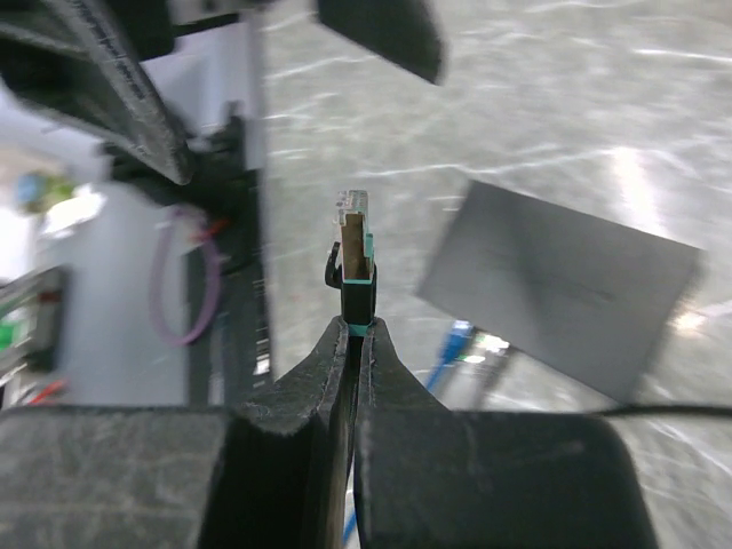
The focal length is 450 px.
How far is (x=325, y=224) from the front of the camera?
449 mm

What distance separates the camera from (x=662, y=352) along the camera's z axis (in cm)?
27.3

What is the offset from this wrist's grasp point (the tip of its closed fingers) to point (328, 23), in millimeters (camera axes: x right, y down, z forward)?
(-13, -118, 30)

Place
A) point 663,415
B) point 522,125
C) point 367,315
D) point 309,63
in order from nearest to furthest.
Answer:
point 367,315 → point 663,415 → point 522,125 → point 309,63

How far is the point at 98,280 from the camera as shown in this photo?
0.66 m

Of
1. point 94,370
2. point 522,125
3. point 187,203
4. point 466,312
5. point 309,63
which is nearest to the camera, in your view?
point 466,312

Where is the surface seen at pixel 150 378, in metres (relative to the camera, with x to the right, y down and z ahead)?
(-0.269, 0.127, 0.537)

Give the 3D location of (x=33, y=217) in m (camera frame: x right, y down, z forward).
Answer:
(-0.648, -0.103, 0.846)

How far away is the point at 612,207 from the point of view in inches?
12.15

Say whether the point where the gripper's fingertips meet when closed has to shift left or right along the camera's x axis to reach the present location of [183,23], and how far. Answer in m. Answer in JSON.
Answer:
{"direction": "left", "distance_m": 0.068}

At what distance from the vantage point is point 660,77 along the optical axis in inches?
12.26

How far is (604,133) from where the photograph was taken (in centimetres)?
32.3

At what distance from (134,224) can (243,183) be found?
22.7 cm

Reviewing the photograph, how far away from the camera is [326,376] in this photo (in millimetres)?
92

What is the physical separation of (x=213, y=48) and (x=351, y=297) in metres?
0.65

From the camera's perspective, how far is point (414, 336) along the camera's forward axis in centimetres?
36.6

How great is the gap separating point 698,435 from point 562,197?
0.17 meters

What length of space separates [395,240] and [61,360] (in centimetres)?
57.1

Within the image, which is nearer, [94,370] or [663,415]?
[663,415]

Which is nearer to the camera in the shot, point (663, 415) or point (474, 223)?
point (663, 415)

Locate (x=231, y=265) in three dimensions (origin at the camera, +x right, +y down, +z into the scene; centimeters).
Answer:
(-15.8, -0.7, 49.8)

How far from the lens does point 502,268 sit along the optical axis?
314mm

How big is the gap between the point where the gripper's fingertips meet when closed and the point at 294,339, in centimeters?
29.7

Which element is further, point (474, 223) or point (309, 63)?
point (309, 63)

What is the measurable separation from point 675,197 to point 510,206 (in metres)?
0.10

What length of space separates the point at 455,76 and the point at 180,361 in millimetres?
422

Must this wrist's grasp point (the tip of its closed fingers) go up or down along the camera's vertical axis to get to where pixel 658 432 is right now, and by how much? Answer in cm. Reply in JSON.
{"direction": "down", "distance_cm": 7.7}
